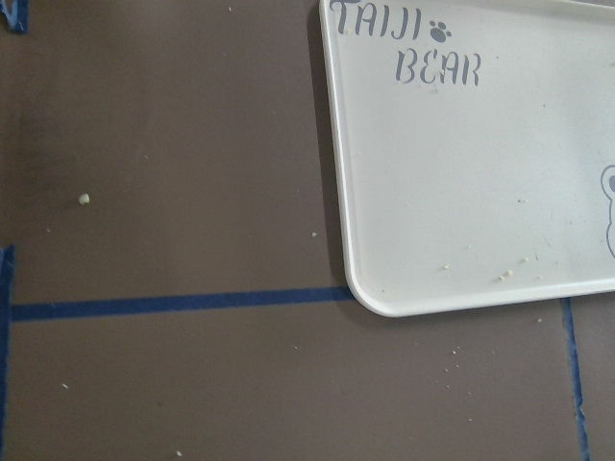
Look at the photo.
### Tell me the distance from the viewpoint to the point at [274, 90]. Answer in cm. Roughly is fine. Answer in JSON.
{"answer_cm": 32}

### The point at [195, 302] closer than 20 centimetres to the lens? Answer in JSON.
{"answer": false}

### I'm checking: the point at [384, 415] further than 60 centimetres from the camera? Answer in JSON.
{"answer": false}

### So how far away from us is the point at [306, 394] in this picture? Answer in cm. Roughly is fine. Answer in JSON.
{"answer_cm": 29}

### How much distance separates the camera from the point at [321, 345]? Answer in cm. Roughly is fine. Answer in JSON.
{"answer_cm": 30}

